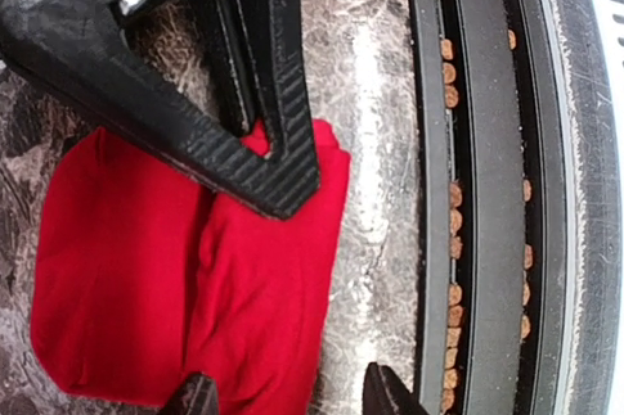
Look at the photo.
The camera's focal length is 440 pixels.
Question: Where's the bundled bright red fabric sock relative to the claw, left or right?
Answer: left

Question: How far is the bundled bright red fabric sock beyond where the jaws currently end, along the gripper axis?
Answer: 1.2 inches

